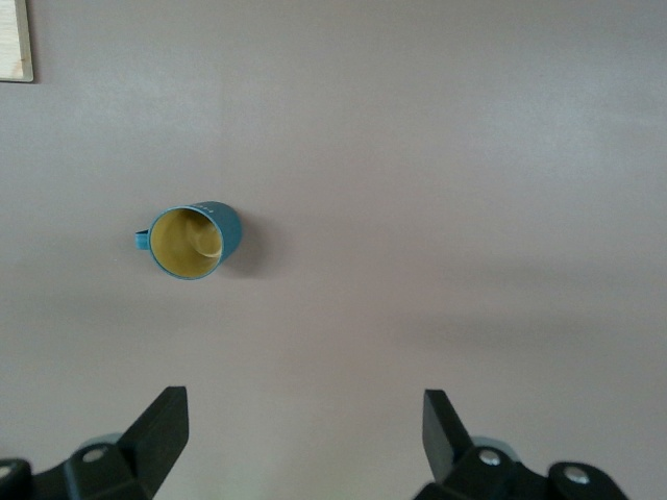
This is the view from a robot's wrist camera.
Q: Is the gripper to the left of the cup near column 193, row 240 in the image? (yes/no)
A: No
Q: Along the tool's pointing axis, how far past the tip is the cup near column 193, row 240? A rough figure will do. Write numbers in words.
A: Thirty-seven centimetres
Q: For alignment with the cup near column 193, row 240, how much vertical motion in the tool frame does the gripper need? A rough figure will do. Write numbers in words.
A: Up three centimetres
